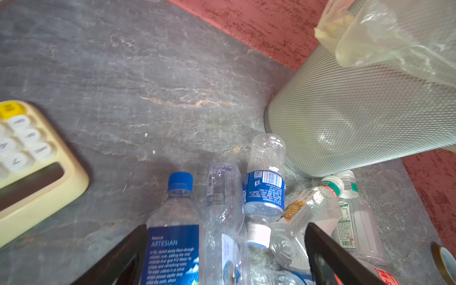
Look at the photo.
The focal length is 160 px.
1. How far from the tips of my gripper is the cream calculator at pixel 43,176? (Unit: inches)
roughly 7.8 in
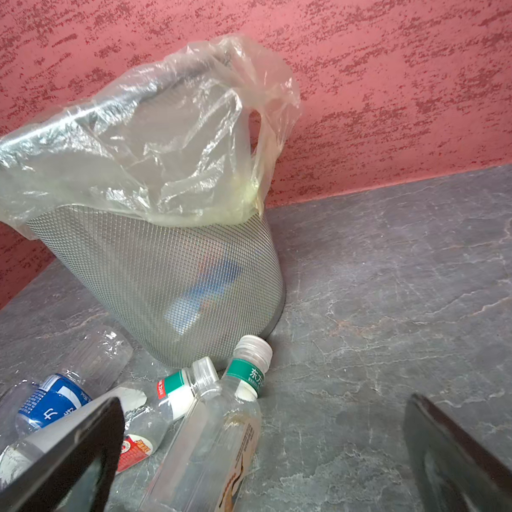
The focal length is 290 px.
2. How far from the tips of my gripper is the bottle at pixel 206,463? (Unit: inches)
roughly 9.2 in
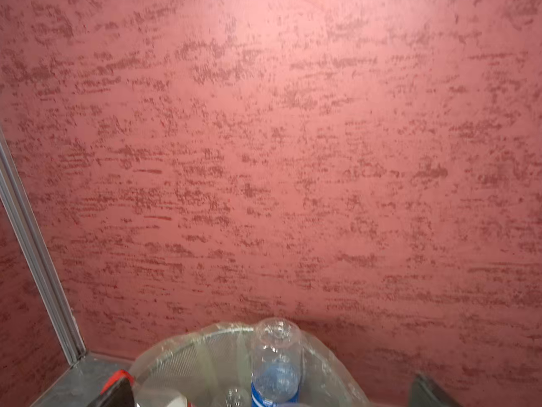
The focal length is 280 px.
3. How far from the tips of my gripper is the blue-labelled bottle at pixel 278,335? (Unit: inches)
roughly 12.1 in
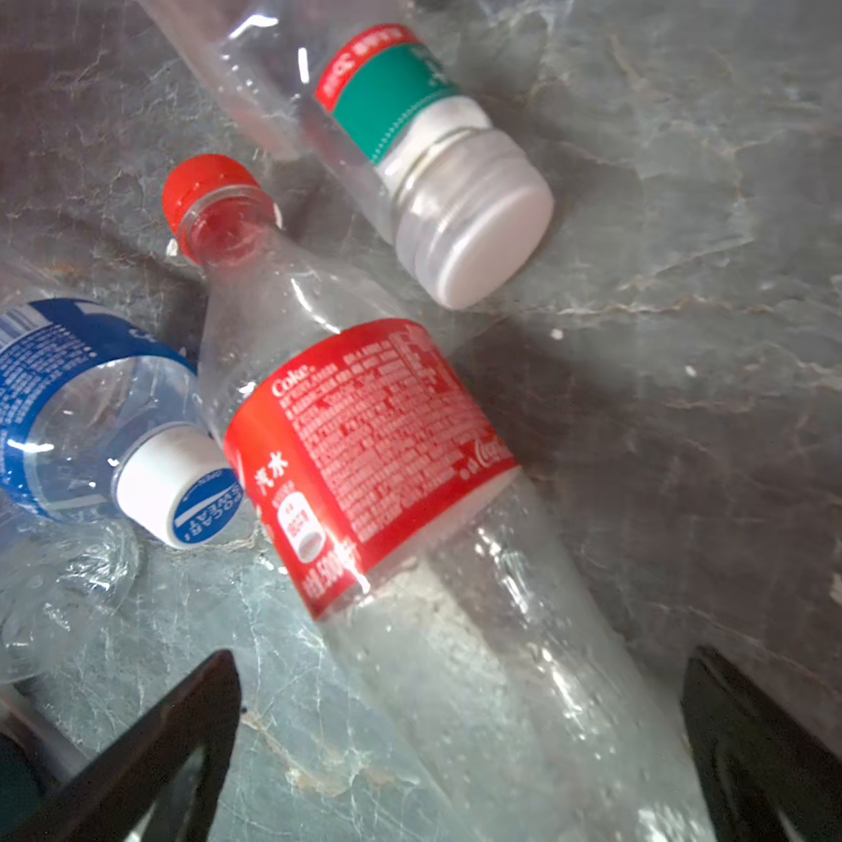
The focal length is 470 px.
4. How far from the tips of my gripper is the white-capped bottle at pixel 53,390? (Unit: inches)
roughly 5.3 in
